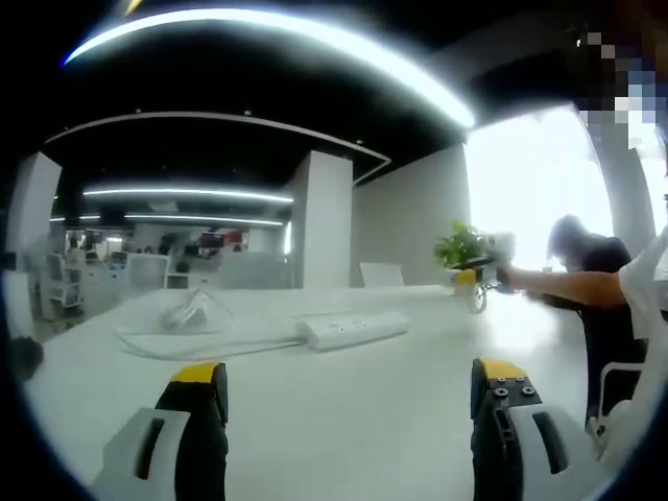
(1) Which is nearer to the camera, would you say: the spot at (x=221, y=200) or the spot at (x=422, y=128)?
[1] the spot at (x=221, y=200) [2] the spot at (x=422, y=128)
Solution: 2
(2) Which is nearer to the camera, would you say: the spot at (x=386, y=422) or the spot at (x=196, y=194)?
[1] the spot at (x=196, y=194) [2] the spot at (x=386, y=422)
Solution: 2
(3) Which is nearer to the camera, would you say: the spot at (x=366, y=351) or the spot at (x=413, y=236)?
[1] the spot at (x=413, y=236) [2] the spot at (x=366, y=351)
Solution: 2
